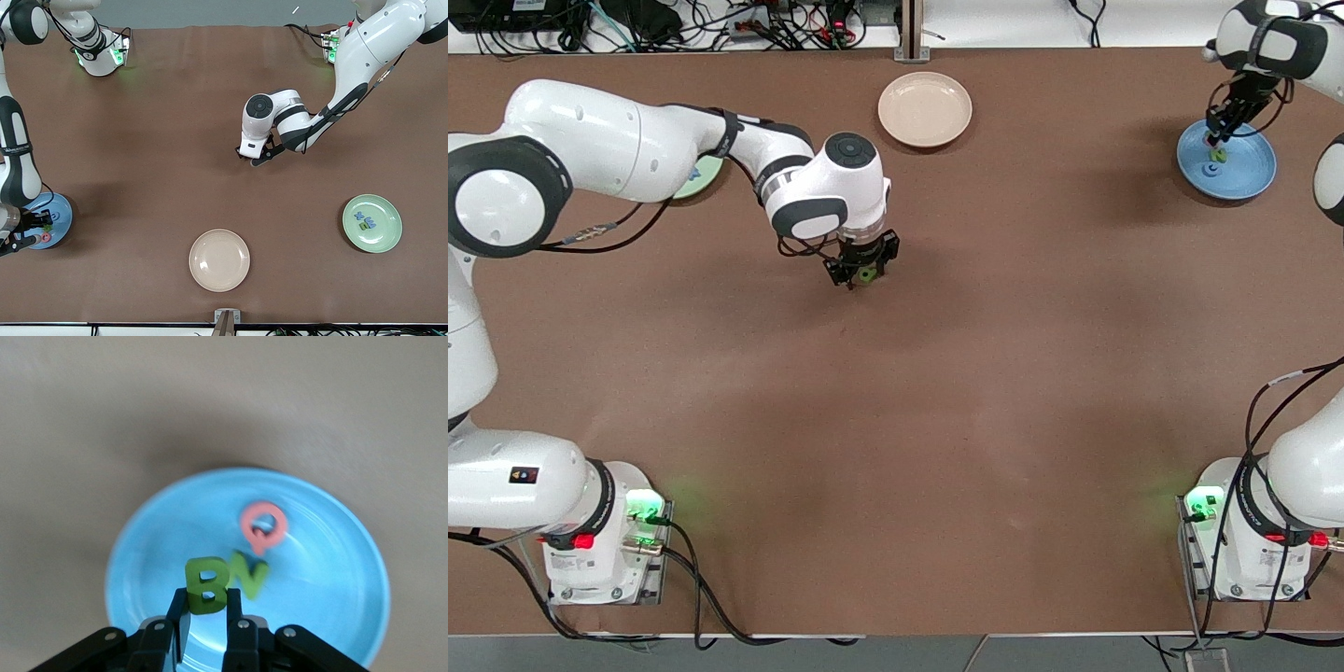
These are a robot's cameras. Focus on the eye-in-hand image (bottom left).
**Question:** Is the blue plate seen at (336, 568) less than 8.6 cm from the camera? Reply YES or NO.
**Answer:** NO.

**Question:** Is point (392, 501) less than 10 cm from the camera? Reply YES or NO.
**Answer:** NO.

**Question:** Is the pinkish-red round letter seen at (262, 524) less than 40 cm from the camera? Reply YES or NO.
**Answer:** YES.

